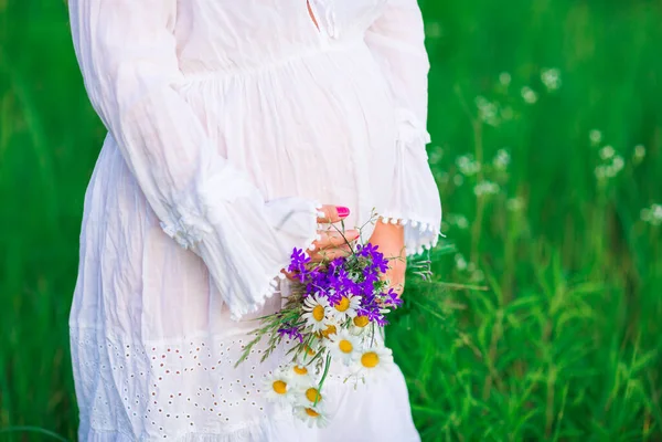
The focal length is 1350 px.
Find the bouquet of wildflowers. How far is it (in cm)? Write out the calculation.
Pixel: (328, 326)
Edges: (288, 406), (372, 244)
Size in pixels = √((372 − 288)² + (406 − 244)²) = 182 px
Physical size ≈ 21.0 cm
Distance = focal length × physical size ÷ size in pixels = 1350 × 21.0 ÷ 182 = 155.8 cm
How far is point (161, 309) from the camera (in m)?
1.589
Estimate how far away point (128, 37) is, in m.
1.500
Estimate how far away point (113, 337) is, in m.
1.613
